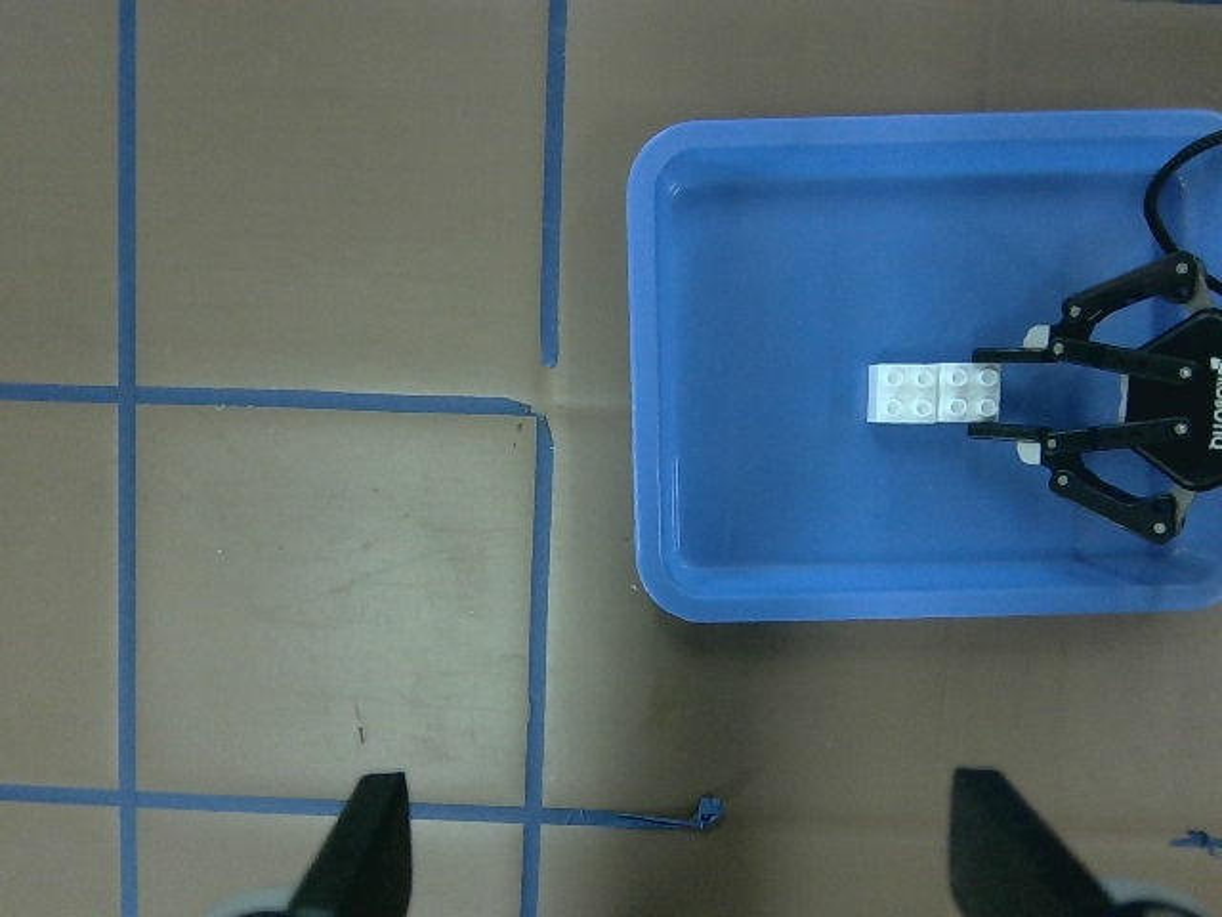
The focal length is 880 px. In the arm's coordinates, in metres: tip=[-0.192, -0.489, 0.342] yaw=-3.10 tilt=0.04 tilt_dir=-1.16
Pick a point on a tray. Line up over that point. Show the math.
Tray: at (808, 249)
Where the gripper would land: (648, 530)
Error right in the picture ~ 0.090 m
Error up in the picture ~ 0.152 m
Picture right, in the arm's axes = (cos(yaw), sin(yaw)) = (cos(-3.10), sin(-3.10)) = (-0.999, -0.042)
Picture up, in the arm's axes = (-sin(yaw), cos(yaw)) = (0.042, -0.999)
Move = error right * picture right + error up * picture up = 0.090 * (-0.999, -0.042) + 0.152 * (0.042, -0.999) = (-0.084, -0.156) m
Goal = tip + move = (-0.192, -0.489) + (-0.084, -0.156) = (-0.276, -0.645) m
Distance to move = sqrt((-0.084)**2 + (-0.156)**2) = 0.177 m
Lined up before moving (within 0.02 m)? 0.177 >= 0.02, so no
